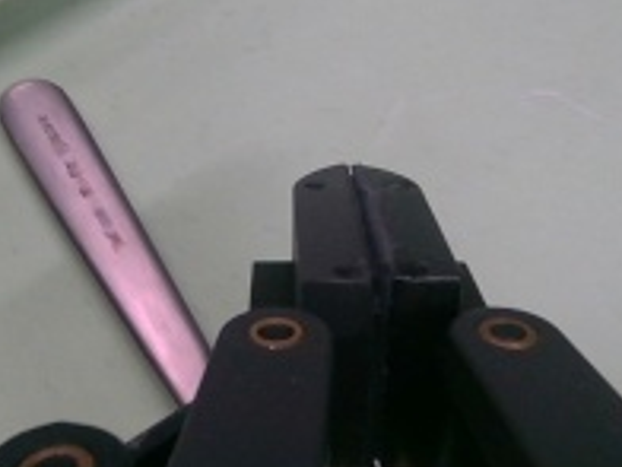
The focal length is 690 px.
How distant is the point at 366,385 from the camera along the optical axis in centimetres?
8.1

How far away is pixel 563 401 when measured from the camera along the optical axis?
65 millimetres

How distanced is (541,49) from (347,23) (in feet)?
0.151

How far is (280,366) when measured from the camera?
6.8 cm

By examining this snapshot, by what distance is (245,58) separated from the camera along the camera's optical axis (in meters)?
0.140

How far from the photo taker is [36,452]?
59 mm

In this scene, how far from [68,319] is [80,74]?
0.048m

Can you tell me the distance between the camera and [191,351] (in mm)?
117

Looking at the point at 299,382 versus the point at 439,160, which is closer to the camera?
the point at 299,382

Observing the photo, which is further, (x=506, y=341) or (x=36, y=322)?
(x=36, y=322)

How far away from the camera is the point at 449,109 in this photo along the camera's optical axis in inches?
5.80

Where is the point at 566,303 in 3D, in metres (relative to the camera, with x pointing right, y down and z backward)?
(0.050, 0.014, -0.138)

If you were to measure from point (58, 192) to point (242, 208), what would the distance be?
3.3 cm

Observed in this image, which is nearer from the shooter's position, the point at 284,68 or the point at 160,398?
the point at 160,398

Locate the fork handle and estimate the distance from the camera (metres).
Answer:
(93,208), 0.122 metres

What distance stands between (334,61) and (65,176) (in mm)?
60

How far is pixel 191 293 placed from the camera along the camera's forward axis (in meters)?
0.121

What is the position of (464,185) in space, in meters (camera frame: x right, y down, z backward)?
(0.031, -0.010, -0.142)
